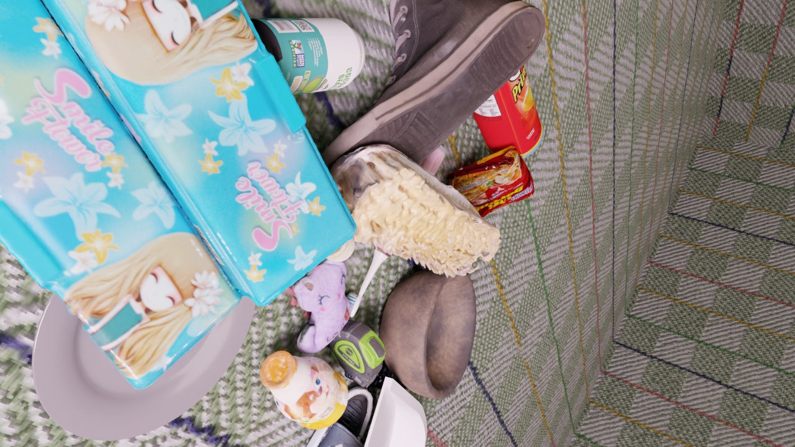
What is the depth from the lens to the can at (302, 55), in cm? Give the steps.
Opposite edges: (263, 44), (364, 44)
Actual size across the view ≈ 7.6 cm
Apparent size = 364 - 263 = 101 px
Focal length ≈ 570 px
Distance from the camera = focal length × actual size / apparent size = 570 × 7.6 / 101 = 42.9 cm
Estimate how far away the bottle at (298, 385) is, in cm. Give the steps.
Opposite edges: (262, 383), (347, 383)
Actual size across the view ≈ 8.2 cm
Apparent size = 347 - 262 = 85 px
Distance from the camera = focal length × actual size / apparent size = 570 × 8.2 / 85 = 55.0 cm
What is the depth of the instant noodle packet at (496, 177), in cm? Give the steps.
Opposite edges: (449, 184), (519, 153)
Actual size across the view ≈ 10.3 cm
Apparent size = √((519 - 449)² + (184 - 153)²) = 77 px
Distance from the camera = focal length × actual size / apparent size = 570 × 10.3 / 77 = 76.2 cm
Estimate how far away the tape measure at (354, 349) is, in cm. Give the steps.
Opposite edges: (335, 337), (379, 372)
Actual size across the view ≈ 6.2 cm
Apparent size = √((379 - 335)² + (372 - 337)²) = 56 px
Distance from the camera = focal length × actual size / apparent size = 570 × 6.2 / 56 = 63.1 cm
